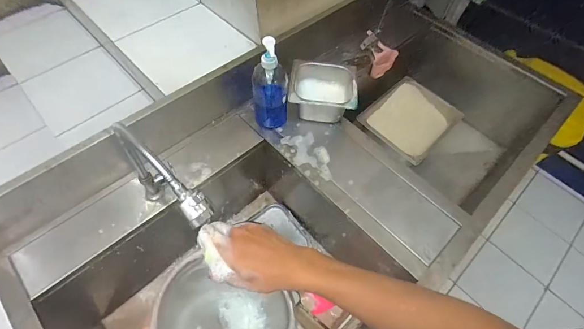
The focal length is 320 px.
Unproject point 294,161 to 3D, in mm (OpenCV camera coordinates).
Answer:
(6, -7, 852)

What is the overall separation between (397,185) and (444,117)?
0.667 m

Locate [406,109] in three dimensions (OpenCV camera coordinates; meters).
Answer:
(0.486, -0.234, 1.356)

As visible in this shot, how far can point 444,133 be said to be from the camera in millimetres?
1363

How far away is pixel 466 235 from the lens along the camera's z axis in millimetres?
762

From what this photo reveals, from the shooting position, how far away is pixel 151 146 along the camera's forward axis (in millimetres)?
795

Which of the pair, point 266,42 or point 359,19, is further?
point 359,19

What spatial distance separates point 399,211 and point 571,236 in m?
1.619

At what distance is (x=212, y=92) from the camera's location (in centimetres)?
87.3

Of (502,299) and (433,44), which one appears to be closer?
(433,44)

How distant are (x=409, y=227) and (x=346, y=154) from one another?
0.797ft

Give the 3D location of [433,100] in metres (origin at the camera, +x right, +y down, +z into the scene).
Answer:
(0.580, -0.264, 1.313)

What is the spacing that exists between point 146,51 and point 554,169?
2401 millimetres

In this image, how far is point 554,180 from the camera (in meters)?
2.000

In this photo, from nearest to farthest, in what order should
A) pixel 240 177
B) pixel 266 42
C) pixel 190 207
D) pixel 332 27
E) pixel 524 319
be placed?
pixel 190 207 < pixel 266 42 < pixel 240 177 < pixel 332 27 < pixel 524 319

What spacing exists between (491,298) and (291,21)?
1842mm

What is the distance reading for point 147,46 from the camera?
35.69 inches

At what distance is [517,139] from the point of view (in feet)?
4.147

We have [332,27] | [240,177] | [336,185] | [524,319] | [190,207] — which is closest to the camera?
[190,207]

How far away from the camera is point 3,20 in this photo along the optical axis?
130.5 centimetres

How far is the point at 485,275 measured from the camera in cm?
179.4

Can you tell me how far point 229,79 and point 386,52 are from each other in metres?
0.614
